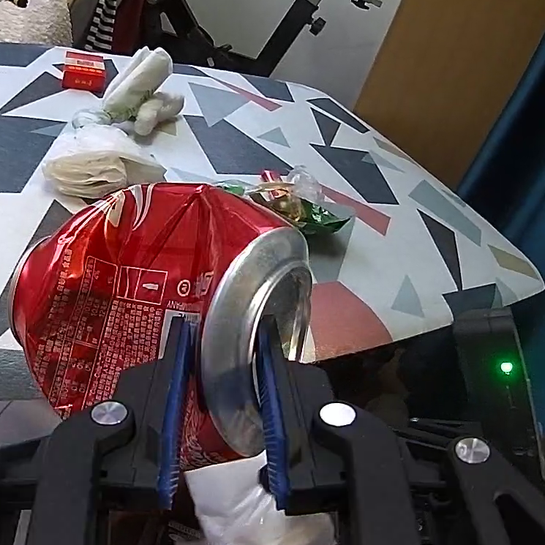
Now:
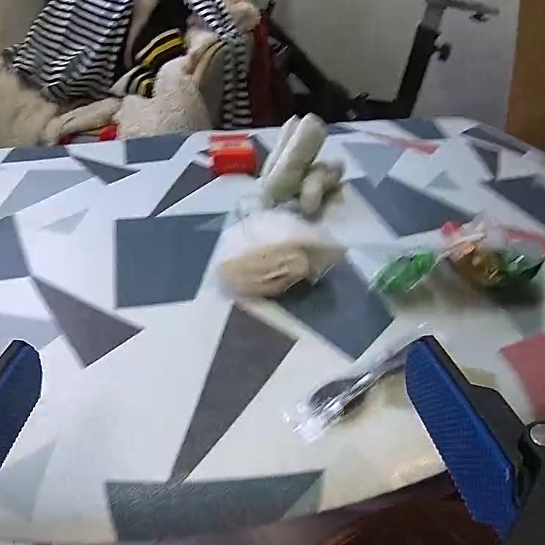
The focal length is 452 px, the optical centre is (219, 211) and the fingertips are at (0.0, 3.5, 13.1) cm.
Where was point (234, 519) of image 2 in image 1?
[31, 386]
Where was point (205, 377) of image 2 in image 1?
[18, 260]
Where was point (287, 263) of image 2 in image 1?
[107, 172]
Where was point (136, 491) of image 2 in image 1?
out of view
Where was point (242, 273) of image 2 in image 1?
[65, 175]
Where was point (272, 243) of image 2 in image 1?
[97, 152]
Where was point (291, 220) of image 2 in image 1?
[119, 137]
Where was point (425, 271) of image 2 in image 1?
[232, 202]
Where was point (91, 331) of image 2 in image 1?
out of view
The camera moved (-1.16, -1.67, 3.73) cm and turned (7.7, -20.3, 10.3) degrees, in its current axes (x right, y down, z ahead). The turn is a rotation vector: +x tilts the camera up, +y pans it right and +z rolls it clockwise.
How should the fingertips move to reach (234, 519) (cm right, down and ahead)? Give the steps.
Match in image 1: (31, 386)
Lens distortion: too large to triangulate
Depth ≈ 19.7 cm
Right of the camera ≈ 0.8 cm
Down from the camera ≈ 16.1 cm
From the fingertips = (right, down, depth) - fingertips = (0.8, 16.1, 19.7) - (0.0, 3.5, 13.1) = (0.8, 12.6, 6.6) cm
Would closing now pinch that exact spot? no
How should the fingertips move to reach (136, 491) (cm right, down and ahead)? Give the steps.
Match in image 1: out of view, so can't triangulate
Depth ≈ 20.6 cm
Right of the camera ≈ -4.5 cm
Down from the camera ≈ 15.1 cm
From the fingertips = (right, down, depth) - fingertips = (-4.5, 15.1, 20.6) - (0.0, 3.5, 13.1) = (-4.5, 11.6, 7.5) cm
Would closing now pinch that exact spot? no
